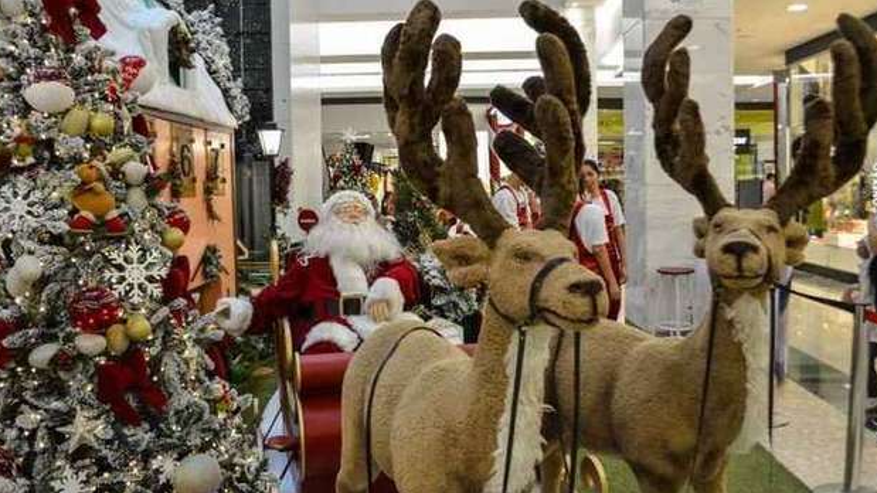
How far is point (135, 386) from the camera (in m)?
2.88
